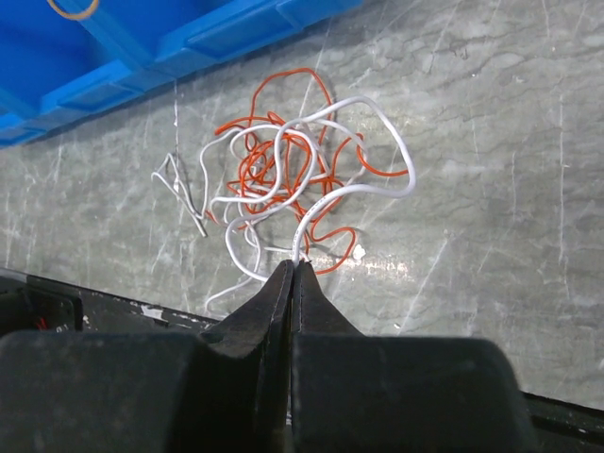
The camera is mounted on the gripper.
**Question:** Which sits closer to the camera, the surface at (159, 254) or the surface at (311, 241), in this frame? Answer in JSON.
**Answer:** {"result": "surface at (311, 241)"}

**Question:** Tell me the distance from the viewpoint to the surface at (123, 268). (in meters) Answer in JSON.
**Answer:** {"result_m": 0.378}

**Question:** How far is the surface at (83, 288) beyond the surface at (232, 282) as seen from the camera in meters? Answer in JSON.
**Answer:** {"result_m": 0.106}

